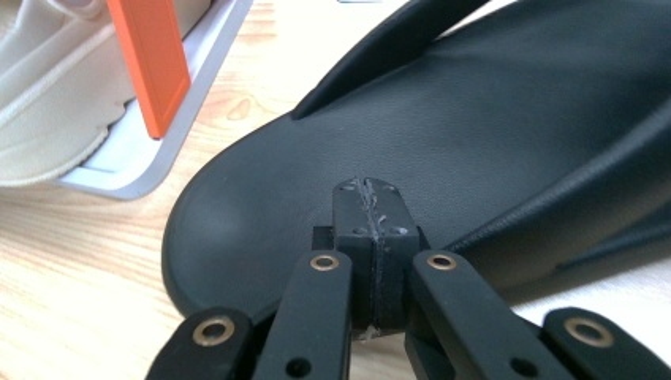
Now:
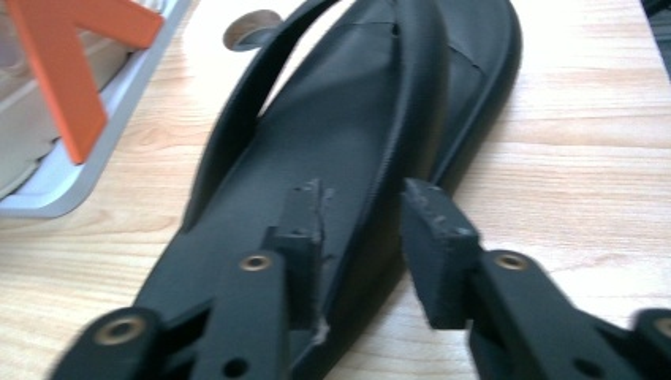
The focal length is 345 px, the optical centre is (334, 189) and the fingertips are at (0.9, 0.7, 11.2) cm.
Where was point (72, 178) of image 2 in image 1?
[149, 155]
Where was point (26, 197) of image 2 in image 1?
[96, 172]
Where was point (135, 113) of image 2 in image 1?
[220, 75]
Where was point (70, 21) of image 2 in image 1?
out of view
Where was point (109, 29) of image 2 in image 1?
out of view
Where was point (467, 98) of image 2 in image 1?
out of view
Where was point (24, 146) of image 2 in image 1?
[95, 109]
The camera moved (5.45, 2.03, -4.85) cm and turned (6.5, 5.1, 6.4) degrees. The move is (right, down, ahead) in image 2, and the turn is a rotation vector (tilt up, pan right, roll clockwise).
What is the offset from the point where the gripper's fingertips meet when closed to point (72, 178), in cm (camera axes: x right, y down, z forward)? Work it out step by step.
In image 1: (149, 155)
Lens distortion: small
With the camera's turn undone = (149, 155) rotated by (-6.5, -5.1, -6.4) degrees = (107, 217)
Parallax in y = 217 - 178 = 39 px
Pixels from centre = 217 - 189 = 28 px
Depth = (focal length * move down - pixels from centre * move ahead) / parallax = (345 * 2.03 - 28 * (-4.85)) / 39 = (700.35 - (-135.8)) / 39 = 836.15 / 39 = 21.4 cm
Right of the camera ≈ -16.5 cm
Down from the camera ≈ -0.7 cm
Offset = (right, down, depth) - fingertips = (-16.5, -0.7, 21.4) - (0.9, 0.7, 11.2) = (-17.4, -1.4, 10.2) cm
Between the fingers? no
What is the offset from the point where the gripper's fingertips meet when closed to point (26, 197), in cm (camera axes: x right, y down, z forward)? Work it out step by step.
In image 1: (96, 172)
Lens distortion: small
With the camera's turn undone = (96, 172) rotated by (-6.5, -5.1, -6.4) degrees = (48, 242)
Parallax in y = 242 - 197 = 45 px
Pixels from centre = 242 - 189 = 53 px
Depth = (focal length * move down - pixels from centre * move ahead) / parallax = (345 * 2.03 - 53 * (-4.85)) / 45 = (700.35 - (-257.05)) / 45 = 957.4 / 45 = 21.3 cm
Right of the camera ≈ -19.2 cm
Down from the camera ≈ 0.5 cm
Offset = (right, down, depth) - fingertips = (-19.2, 0.5, 21.3) - (0.9, 0.7, 11.2) = (-20.1, -0.2, 10.1) cm
Between the fingers? no
